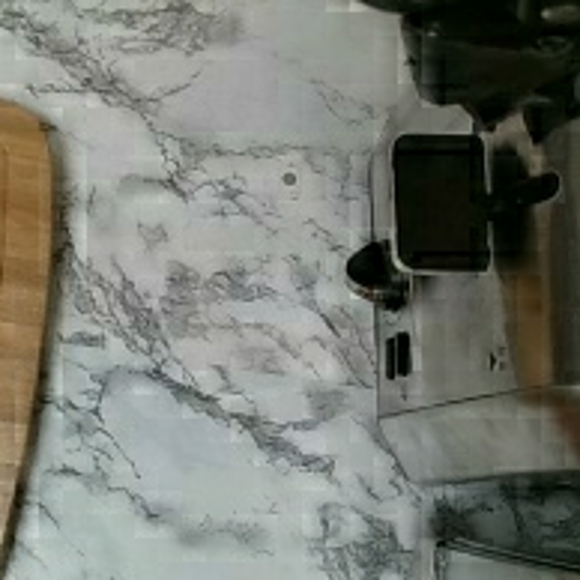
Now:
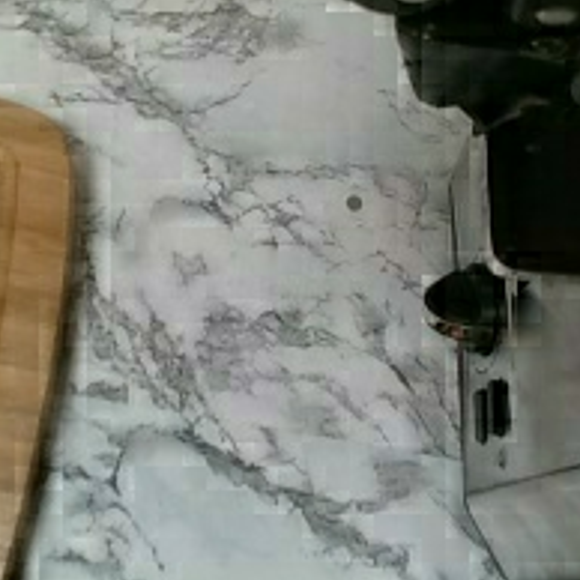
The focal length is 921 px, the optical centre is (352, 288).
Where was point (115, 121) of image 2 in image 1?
[83, 109]
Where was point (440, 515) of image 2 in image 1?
[359, 431]
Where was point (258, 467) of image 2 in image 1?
[214, 398]
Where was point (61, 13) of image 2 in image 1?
[31, 12]
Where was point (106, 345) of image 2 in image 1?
[85, 301]
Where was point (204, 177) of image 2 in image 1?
[162, 158]
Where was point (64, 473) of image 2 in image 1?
[56, 405]
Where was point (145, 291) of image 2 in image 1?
[115, 256]
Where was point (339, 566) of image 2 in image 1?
[279, 472]
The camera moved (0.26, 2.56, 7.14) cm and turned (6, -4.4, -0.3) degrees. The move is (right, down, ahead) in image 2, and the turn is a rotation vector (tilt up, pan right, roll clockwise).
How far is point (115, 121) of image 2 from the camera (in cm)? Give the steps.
Same point in image 1: (83, 109)
Lens distortion: small
Without the rotation = (83, 109) rotated by (-6, 4.4, 0.3) degrees = (162, 209)
Parallax in y = 209 − 121 = 88 px
Pixels from centre = 209 − 288 = -79 px
Depth = (focal length × move down − pixels from centre × move ahead) ÷ parallax = (921 × 2.56 − (-79) × 7.14) ÷ 88 = (2357.76 − (-564.06)) ÷ 88 = 2921.82 ÷ 88 = 33.2 cm
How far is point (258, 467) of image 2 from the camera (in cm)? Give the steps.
Same point in image 1: (214, 398)
Lens distortion: small
Without the rotation = (214, 398) rotated by (-6, 4.4, 0.3) degrees = (283, 496)
Parallax in y = 496 − 467 = 29 px
Pixels from centre = 496 − 288 = 208 px
Depth = (focal length × move down − pixels from centre × move ahead) ÷ parallax = (921 × 2.56 − 208 × 7.14) ÷ 29 = (2357.76 − 1485.12) ÷ 29 = 872.64 ÷ 29 = 30.1 cm
